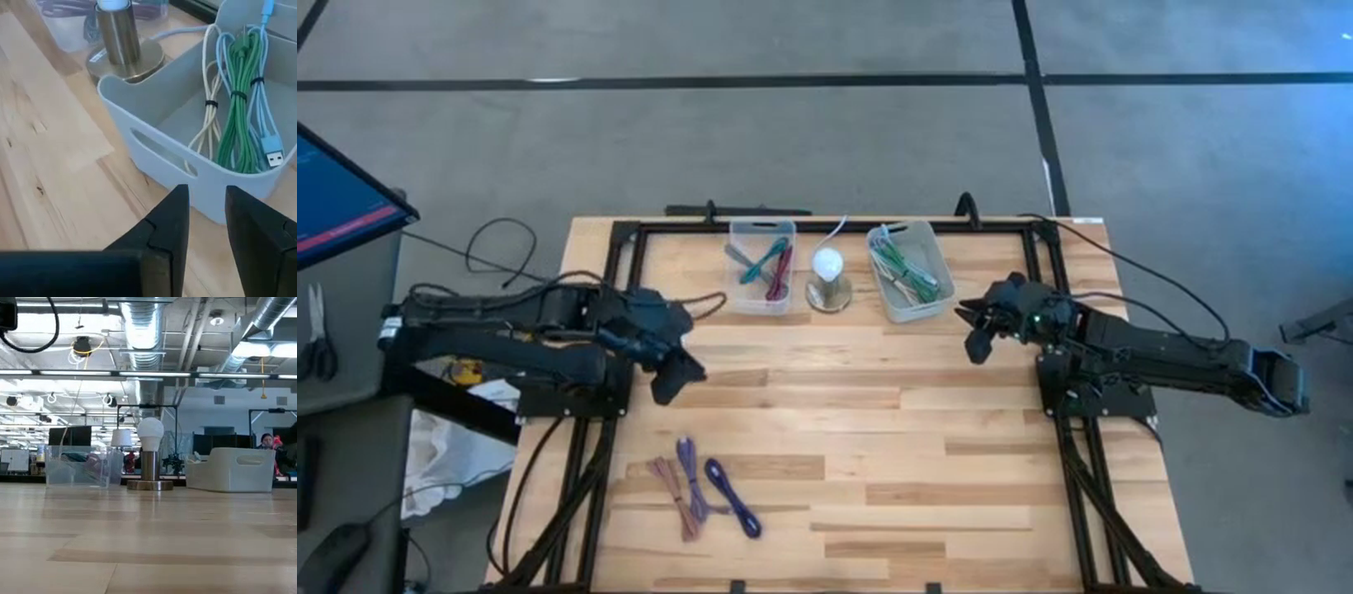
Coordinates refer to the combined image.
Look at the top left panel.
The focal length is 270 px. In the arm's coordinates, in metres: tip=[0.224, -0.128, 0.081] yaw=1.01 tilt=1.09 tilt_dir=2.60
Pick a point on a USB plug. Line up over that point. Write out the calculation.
USB plug: at (274, 157)
Going straight down, the gripper lands at: (204, 273)
Gap right in the image ~ 0.058 m
Gap up in the image ~ 0.078 m
Image right, in the arm's axes = (cos(yaw), sin(yaw)) = (cos(1.01), sin(1.01)) = (0.532, 0.847)
Image up, in the arm's axes = (-sin(yaw), cos(yaw)) = (-0.847, 0.532)
Move = gap right * image right + gap up * image up = 0.058 * (0.532, 0.847) + 0.078 * (-0.847, 0.532) = (-0.035, 0.091) m
New position = tip + move = (0.224, -0.128) + (-0.035, 0.091) = (0.189, -0.037) m
Length of the move = sqrt((-0.035)**2 + 0.091**2) = 0.097 m
Lined up before moving (within 0.02 m)? 0.097 >= 0.02, so no
